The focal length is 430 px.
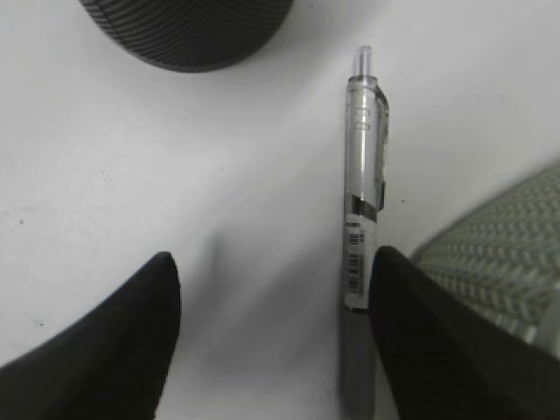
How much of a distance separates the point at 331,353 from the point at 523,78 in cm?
12.6

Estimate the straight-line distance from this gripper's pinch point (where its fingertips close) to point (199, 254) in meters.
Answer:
0.038

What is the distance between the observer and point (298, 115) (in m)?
0.151

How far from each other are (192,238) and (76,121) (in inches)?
2.11

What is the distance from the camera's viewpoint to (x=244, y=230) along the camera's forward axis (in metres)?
0.149

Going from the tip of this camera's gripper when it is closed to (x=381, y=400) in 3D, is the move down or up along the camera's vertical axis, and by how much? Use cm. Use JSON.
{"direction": "down", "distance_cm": 5.1}

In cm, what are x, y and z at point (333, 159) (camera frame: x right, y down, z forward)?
(1.9, -1.2, 15.3)

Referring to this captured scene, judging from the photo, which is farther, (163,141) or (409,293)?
(163,141)

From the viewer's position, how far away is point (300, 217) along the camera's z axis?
0.152m

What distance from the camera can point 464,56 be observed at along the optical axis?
0.161 meters

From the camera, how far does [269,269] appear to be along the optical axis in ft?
0.495

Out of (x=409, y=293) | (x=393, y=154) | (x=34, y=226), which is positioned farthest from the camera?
(x=393, y=154)

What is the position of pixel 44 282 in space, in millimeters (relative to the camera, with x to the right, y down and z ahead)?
(-77, 29, 141)

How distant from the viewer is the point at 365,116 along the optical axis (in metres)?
0.153

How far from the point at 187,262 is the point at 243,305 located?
0.025 metres

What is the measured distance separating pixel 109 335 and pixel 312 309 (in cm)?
8.9

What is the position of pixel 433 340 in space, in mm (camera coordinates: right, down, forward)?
(29, 28, 81)

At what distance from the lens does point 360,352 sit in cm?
15.3

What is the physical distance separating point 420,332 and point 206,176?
0.087 meters

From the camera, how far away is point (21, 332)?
14.0cm

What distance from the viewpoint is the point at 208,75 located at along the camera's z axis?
146 millimetres

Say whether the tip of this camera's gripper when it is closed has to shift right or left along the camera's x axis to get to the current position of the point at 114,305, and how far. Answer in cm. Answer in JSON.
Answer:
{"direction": "left", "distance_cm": 3.3}

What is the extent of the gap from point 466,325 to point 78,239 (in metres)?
0.119

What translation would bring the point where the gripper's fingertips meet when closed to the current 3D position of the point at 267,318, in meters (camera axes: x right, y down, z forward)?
(-0.004, 0.019, 0.031)

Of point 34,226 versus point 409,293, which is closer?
point 409,293

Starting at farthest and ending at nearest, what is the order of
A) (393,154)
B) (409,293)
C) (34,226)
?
(393,154) > (34,226) > (409,293)
